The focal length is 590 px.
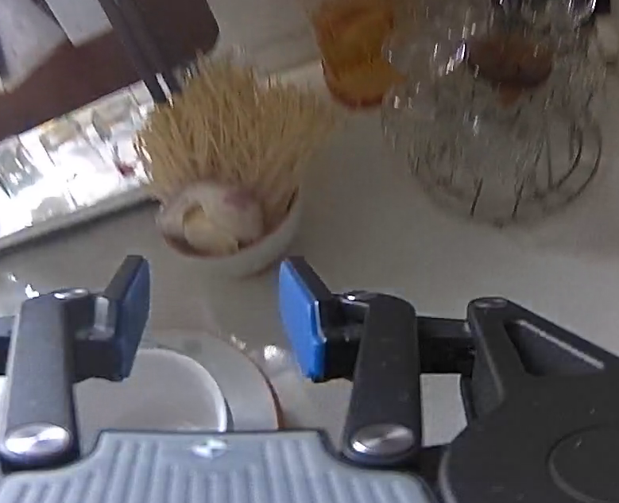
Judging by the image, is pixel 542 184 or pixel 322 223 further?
pixel 322 223

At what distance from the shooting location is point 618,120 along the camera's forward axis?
46.6cm

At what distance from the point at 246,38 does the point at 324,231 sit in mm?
258

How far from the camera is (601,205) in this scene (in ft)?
1.387

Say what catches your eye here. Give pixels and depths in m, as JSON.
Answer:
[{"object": "smaller white dish", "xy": [158, 392], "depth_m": 0.374}]

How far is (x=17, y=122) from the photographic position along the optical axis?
1.802ft

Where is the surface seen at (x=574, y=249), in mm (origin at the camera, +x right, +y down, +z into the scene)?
(198, 6, 410)

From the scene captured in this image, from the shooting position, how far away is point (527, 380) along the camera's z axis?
0.074m

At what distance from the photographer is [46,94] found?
521 millimetres

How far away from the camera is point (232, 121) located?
1.476 ft

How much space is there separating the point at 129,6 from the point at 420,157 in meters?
0.292

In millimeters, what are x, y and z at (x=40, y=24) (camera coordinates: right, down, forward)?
(-227, -189, 435)

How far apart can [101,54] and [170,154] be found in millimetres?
131

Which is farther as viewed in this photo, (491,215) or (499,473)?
(491,215)

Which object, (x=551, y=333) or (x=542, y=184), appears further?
(x=542, y=184)

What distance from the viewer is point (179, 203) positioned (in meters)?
0.422

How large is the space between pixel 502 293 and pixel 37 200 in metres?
0.487

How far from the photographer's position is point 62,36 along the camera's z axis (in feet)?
1.473
